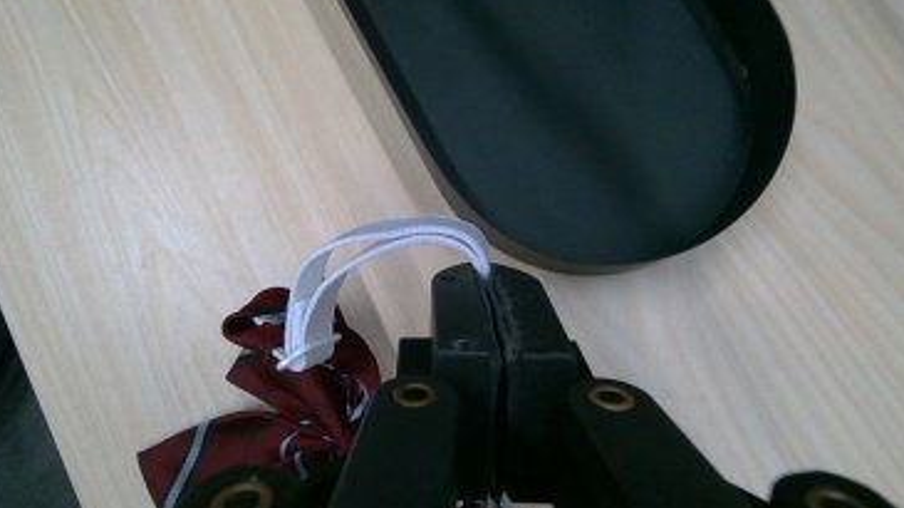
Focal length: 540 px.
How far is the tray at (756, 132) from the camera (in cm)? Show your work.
True size ≈ 15.9 cm
Opposite edges: (409, 121), (791, 121)
Apparent size = 791 - 409 = 382 px
Distance from the camera = focal length × true size / apparent size = 540 × 15.9 / 382 = 22.5 cm
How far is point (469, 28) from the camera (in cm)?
25.1
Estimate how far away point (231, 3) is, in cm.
25.8
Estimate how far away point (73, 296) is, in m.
0.235
